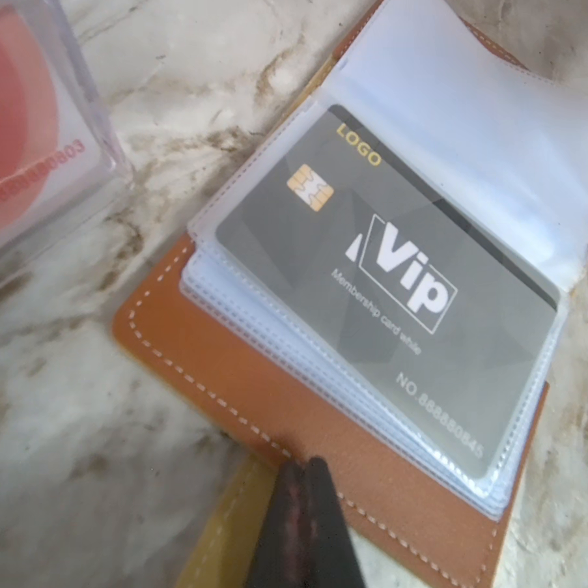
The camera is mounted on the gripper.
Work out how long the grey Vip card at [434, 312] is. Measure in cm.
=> Estimated 8.5cm.
